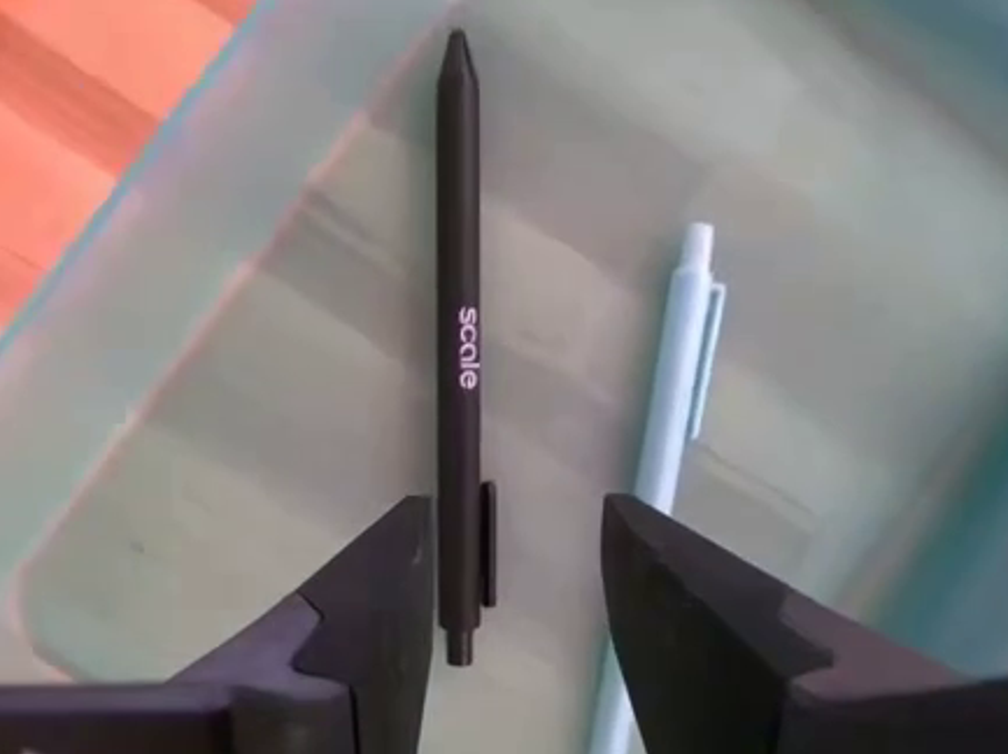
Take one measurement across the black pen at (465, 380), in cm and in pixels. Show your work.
True size: about 14.9 cm
Endpoints: (465, 38), (465, 664)
Apparent size = 664 - 38 = 626 px
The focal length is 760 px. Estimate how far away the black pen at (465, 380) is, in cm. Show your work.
Depth = focal length * true size / apparent size = 760 * 14.9 / 626 = 18.1 cm
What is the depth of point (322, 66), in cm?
17.7
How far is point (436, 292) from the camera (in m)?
0.182
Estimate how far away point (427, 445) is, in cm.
18.3
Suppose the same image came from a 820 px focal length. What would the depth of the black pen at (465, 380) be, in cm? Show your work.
Depth = focal length * true size / apparent size = 820 * 14.9 / 626 = 19.5 cm
